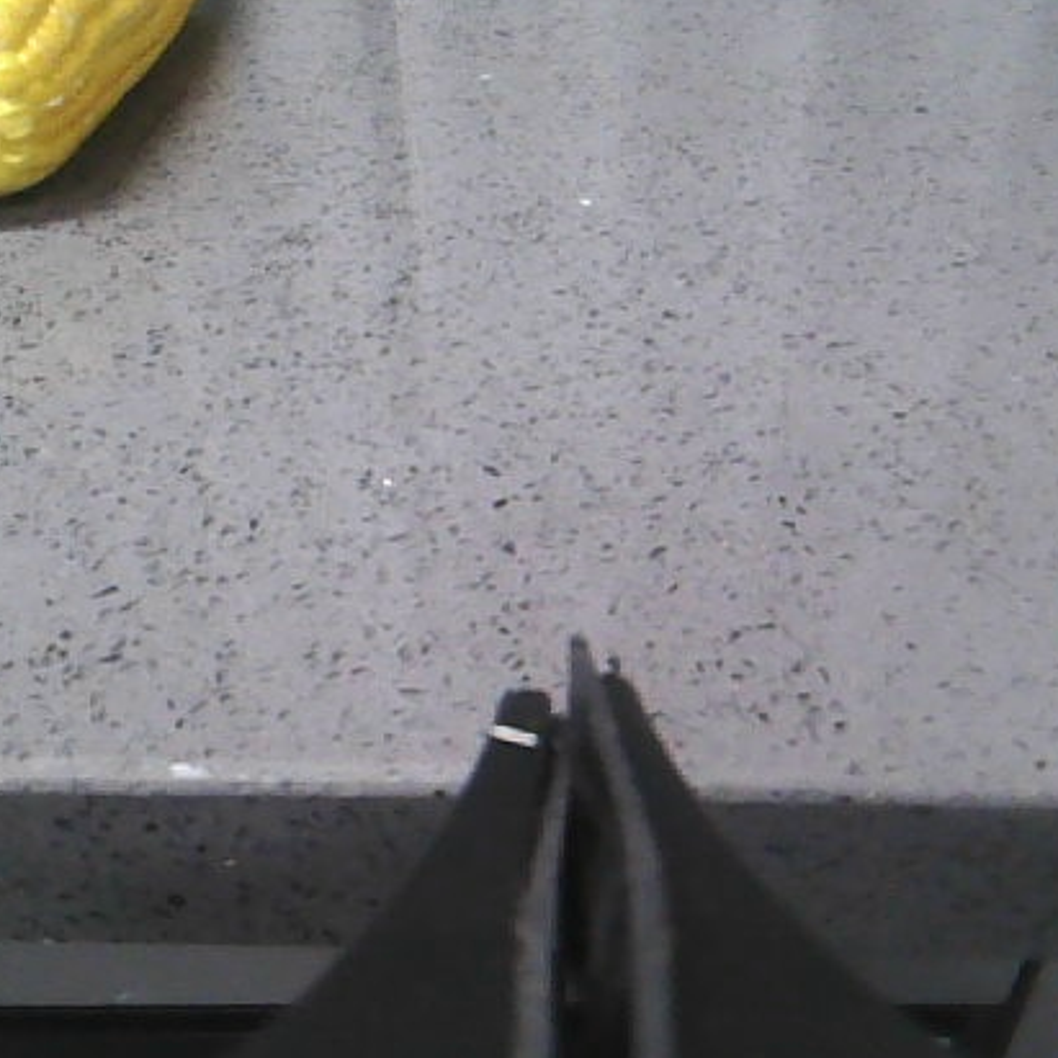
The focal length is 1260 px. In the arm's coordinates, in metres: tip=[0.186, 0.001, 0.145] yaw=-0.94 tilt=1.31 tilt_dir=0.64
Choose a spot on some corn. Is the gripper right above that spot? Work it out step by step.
Corn: at (1, 47)
Where the gripper would land: (597, 1025)
Offset right in the image ≈ -0.117 m
Offset up in the image ≈ 0.189 m
Image right, in the arm's axes = (cos(yaw), sin(yaw)) = (cos(-0.94), sin(-0.94)) = (0.590, -0.808)
Image up, in the arm's axes = (-sin(yaw), cos(yaw)) = (0.808, 0.590)
Move = offset right × image right + offset up × image up = -0.117 × (0.590, -0.808) + 0.189 × (0.808, 0.590) = (0.084, 0.206) m
Goal = tip + move = (0.186, 0.001) + (0.084, 0.206) = (0.270, 0.207) m
Distance to move = √(0.084² + 0.206²) = 0.222 m
Lined up (within 0.02 m)? 0.222 ≥ 0.02, so no
